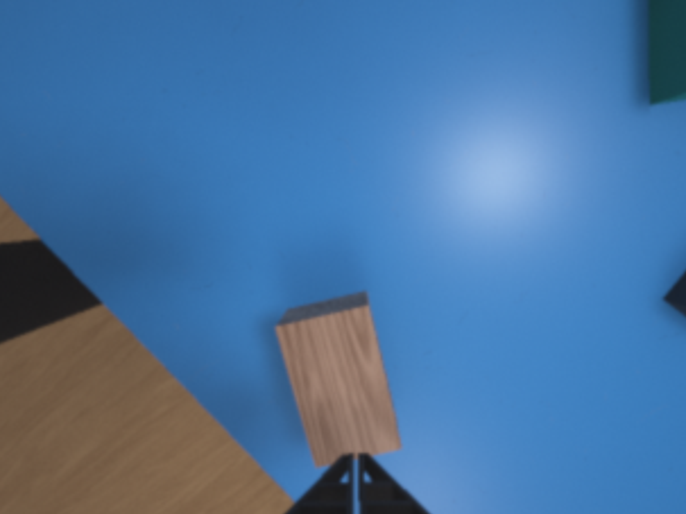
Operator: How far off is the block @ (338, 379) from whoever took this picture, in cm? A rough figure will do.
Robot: 19 centimetres
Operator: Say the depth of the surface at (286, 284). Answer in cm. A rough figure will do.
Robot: 22 centimetres
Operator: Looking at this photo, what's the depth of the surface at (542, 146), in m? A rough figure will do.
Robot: 0.20 metres
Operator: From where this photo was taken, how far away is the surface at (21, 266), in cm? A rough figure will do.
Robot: 42 centimetres
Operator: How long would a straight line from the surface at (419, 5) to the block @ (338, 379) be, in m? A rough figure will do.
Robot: 0.16 metres
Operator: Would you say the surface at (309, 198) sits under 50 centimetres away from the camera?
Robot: yes
